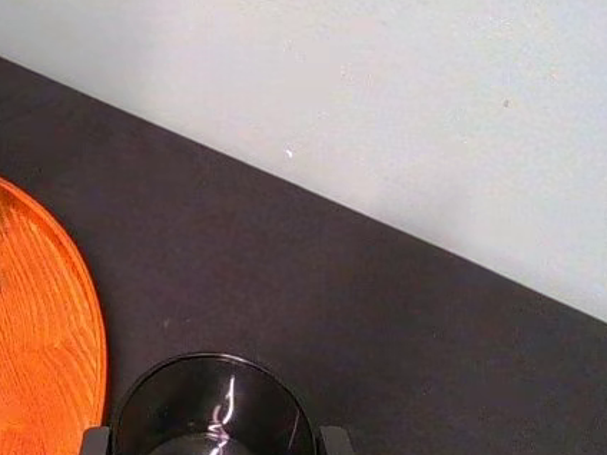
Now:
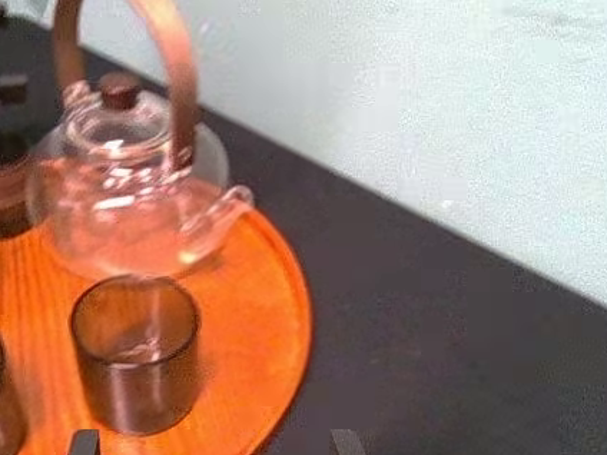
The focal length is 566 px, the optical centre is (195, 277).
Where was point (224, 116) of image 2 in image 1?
[15, 61]
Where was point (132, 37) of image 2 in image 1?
out of view
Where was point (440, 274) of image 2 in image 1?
[286, 248]
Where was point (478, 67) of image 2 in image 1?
out of view
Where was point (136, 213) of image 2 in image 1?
out of view
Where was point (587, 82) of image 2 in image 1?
out of view
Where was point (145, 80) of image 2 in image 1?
out of view
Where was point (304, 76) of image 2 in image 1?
out of view
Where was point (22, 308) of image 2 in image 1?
out of view
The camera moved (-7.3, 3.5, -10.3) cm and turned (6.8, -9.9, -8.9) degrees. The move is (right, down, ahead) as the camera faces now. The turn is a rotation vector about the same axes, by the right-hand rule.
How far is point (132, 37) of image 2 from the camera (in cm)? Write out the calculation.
Match in image 1: out of view, so can't triangulate
Depth by eye ≈ 67.3 cm
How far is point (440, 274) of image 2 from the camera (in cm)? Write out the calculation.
Match in image 1: (286, 248)
Lens distortion: small
Without the rotation = (286, 248) rotated by (-6.8, 9.9, 8.9) degrees = (389, 338)
Disparity in y = 338 - 274 = 64 px
Pixels from centre = 338 - 277 = 61 px
Depth = (focal length · move down - pixels from centre · move ahead) / disparity = (566 · 3.5 - 61 · (-10.3)) / 64 = (1981 - (-628.3)) / 64 = 2609.3 / 64 = 40.8 cm
